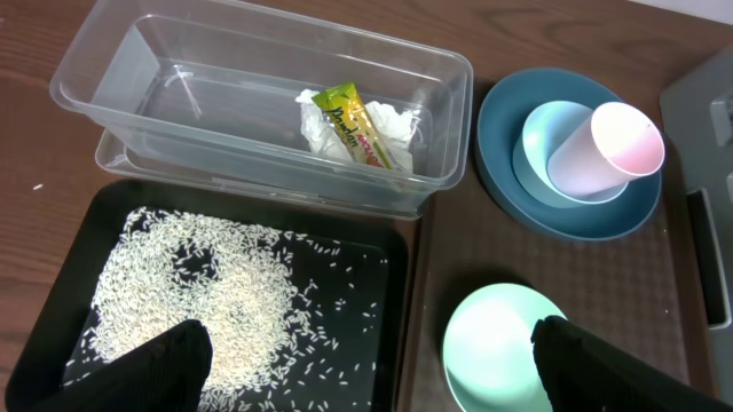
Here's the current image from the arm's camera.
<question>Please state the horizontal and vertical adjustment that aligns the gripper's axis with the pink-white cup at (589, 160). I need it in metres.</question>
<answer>0.199 m to the right, then 0.038 m down</answer>
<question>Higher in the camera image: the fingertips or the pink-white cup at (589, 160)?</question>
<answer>the pink-white cup at (589, 160)</answer>
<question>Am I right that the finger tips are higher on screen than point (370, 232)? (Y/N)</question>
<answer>N</answer>
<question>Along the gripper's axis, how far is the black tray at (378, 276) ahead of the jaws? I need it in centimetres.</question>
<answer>21.7 cm</answer>
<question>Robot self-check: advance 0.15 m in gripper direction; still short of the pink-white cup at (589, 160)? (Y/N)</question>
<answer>Y</answer>
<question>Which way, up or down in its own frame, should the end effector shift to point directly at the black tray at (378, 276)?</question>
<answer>down</answer>
